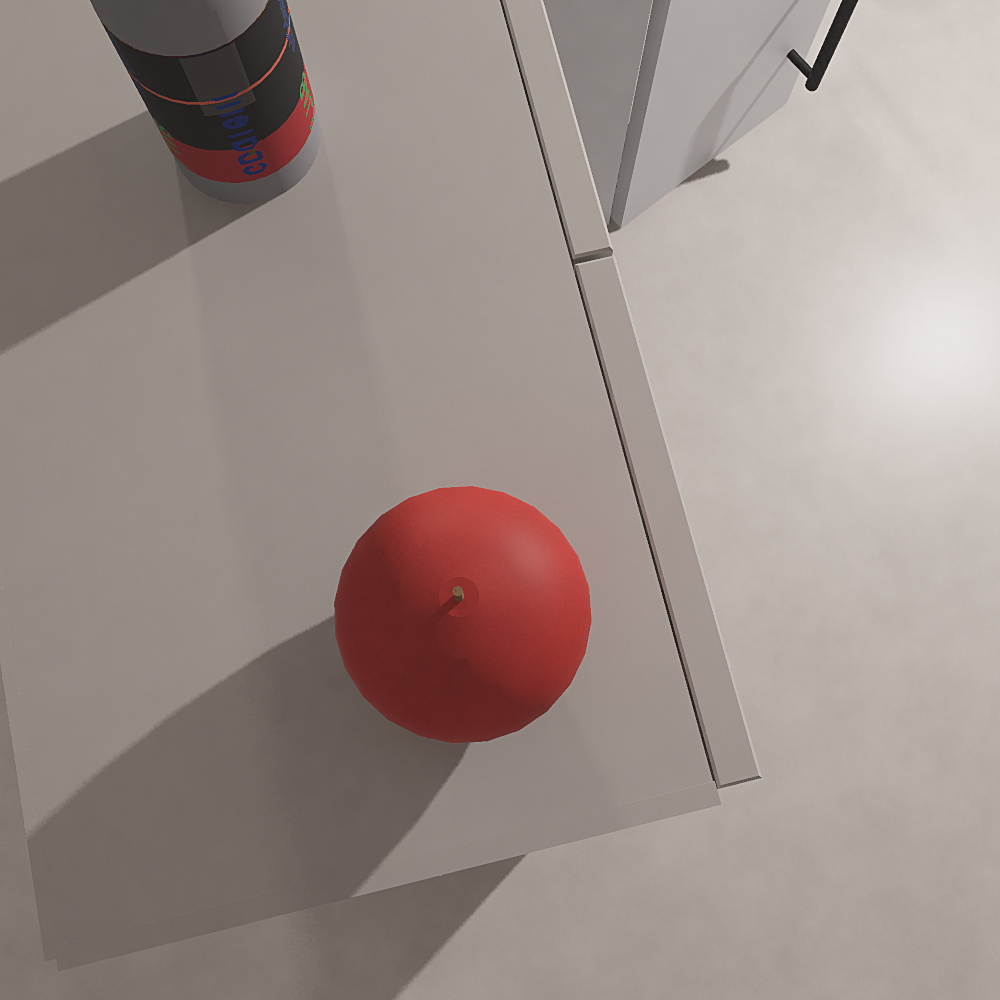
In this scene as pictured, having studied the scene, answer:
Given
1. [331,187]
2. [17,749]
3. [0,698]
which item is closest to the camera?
[17,749]

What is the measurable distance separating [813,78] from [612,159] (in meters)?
0.18

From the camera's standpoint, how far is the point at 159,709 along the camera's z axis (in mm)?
369

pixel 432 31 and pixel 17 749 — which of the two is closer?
pixel 17 749

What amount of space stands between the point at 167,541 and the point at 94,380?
0.06 m

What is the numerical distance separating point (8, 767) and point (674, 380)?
633 millimetres

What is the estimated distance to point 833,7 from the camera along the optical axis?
3.645 feet

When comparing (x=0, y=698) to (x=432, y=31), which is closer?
(x=432, y=31)

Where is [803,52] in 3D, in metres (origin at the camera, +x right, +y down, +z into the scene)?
(0.253, -0.374, 1.002)

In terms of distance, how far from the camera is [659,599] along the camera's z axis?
1.233 ft

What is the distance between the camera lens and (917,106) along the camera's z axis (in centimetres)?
108.9

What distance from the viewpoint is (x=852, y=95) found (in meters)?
1.09

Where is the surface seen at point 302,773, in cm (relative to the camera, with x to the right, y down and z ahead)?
(-6.0, 8.3, 36.4)

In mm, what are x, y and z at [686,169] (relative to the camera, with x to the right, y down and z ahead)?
(163, -289, 1049)

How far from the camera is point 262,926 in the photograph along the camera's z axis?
0.94 m

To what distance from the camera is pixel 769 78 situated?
99.8 centimetres

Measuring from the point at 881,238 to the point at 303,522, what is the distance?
0.82 m

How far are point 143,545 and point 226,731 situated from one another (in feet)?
0.21

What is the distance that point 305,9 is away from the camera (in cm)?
42.2

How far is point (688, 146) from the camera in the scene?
100.1cm

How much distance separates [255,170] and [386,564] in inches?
5.88

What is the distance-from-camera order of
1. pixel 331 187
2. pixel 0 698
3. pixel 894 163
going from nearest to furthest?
pixel 331 187
pixel 0 698
pixel 894 163

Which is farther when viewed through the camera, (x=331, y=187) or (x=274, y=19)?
(x=331, y=187)
